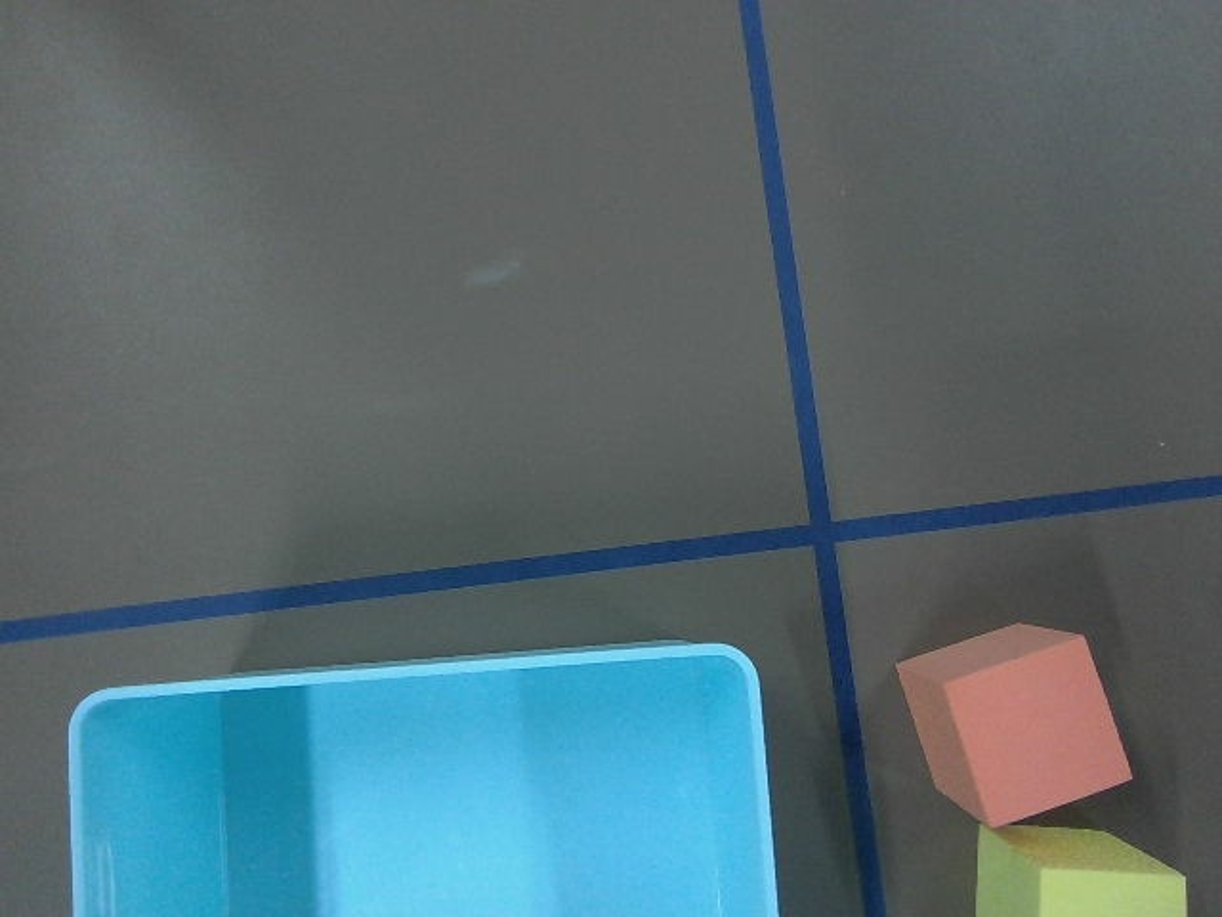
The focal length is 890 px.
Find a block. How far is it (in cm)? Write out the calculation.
Location: (1012, 715)
Edges: (924, 752), (1103, 693)
Size in the image = sqrt((1103 - 924)^2 + (752 - 693)^2) = 188 px
Real size ≈ 8.1 cm
Depth = focal length * real size / size in the image = 890 * 8.1 / 188 = 38.3 cm
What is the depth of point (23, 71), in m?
0.43
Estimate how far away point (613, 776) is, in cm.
40.5
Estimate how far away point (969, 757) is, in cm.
35.6
